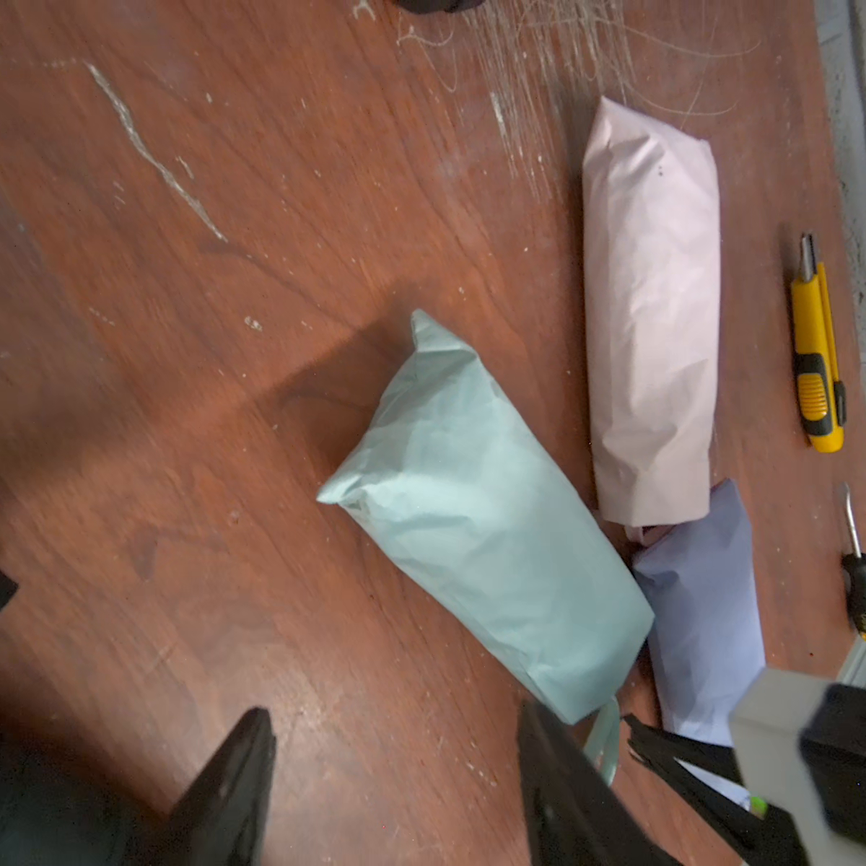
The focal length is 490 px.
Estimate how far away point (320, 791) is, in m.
0.181
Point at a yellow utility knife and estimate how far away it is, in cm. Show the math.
Location: (812, 329)
Endpoints: (802, 236), (828, 452)
Size in pixels = √((828 − 802)² + (452 − 236)²) = 218 px
Actual size ≈ 15.2 cm
Distance from the camera = focal length × actual size ÷ size in pixels = 490 × 15.2 ÷ 218 = 34.2 cm
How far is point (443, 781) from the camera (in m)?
0.211
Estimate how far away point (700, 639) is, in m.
0.251
